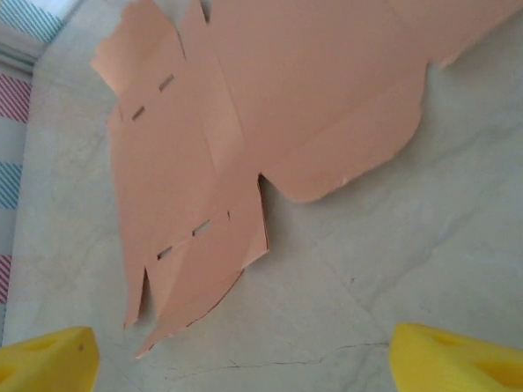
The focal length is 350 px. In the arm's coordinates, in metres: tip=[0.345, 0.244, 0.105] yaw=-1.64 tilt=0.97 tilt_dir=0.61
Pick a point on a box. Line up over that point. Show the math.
Box: pixel (250, 115)
Going straight down, the gripper lands at: (378, 323)
Gap right in the picture: about -0.070 m
Gap up in the picture: about 0.130 m
Picture right, in the arm's axes = (cos(yaw), sin(yaw)) = (cos(-1.64), sin(-1.64)) = (-0.069, -0.998)
Picture up, in the arm's axes = (-sin(yaw), cos(yaw)) = (0.998, -0.069)
Move = gap right * picture right + gap up * picture up = -0.070 * (-0.069, -0.998) + 0.130 * (0.998, -0.069) = (0.135, 0.061) m
Goal = tip + move = (0.345, 0.244) + (0.135, 0.061) = (0.480, 0.305) m
Length of the move = sqrt(0.135^2 + 0.061^2) = 0.148 m
Already lined up (within 0.02 m)? 0.148 >= 0.02, so no
